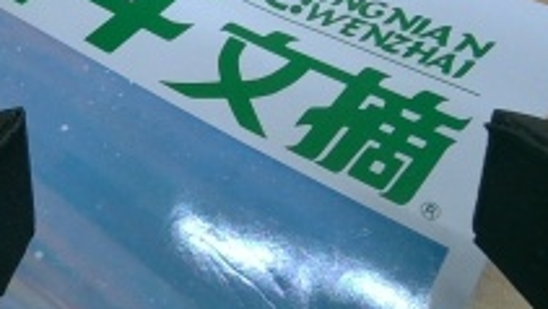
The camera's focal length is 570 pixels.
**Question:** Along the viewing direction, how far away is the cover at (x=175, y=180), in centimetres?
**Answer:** 13.2 centimetres

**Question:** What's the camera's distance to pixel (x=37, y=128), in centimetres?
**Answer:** 13.7 centimetres

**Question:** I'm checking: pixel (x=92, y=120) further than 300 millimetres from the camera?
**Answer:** no

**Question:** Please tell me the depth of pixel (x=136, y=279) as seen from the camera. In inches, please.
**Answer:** 4.8 inches

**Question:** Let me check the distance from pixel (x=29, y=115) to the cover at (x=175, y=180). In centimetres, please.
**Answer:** 4.3 centimetres

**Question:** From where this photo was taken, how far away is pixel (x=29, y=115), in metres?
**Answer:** 0.139 metres

